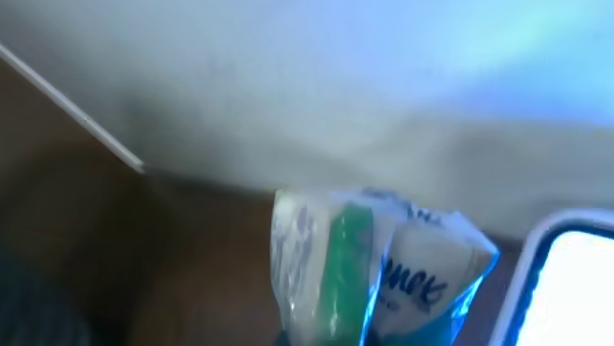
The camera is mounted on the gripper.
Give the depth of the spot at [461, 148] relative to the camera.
278 mm

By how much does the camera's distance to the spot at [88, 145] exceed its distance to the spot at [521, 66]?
605 mm

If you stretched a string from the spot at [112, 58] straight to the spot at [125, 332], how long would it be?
310 mm

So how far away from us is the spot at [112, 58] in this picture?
501 mm

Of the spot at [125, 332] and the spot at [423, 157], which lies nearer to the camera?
the spot at [423, 157]

